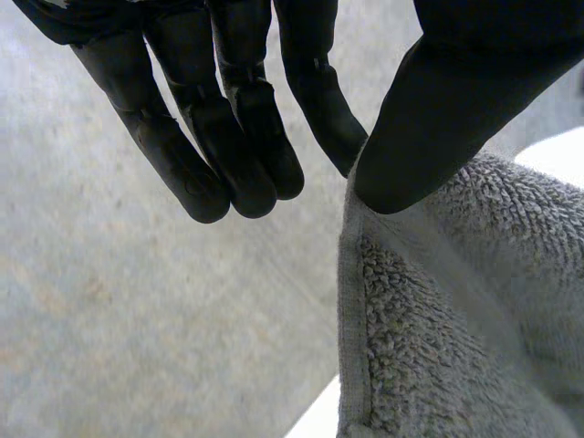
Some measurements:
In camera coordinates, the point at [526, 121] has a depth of 35.7 in.
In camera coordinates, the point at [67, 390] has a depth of 20.9 in.
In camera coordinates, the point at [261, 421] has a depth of 24.2 in.
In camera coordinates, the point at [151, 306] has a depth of 22.8 in.
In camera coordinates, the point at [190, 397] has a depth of 23.0 in.
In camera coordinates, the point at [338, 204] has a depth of 28.1 in.
